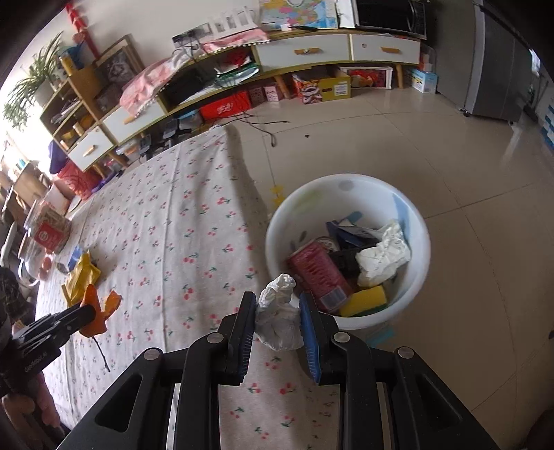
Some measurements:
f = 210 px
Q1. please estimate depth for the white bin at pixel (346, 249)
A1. 30.4 cm

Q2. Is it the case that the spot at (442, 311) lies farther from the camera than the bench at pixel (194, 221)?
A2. Yes

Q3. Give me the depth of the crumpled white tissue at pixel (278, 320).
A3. 10.8 cm

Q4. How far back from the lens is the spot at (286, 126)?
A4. 85.1 cm

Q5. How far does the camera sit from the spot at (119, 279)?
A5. 25.0 cm

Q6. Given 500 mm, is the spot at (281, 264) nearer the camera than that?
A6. Yes

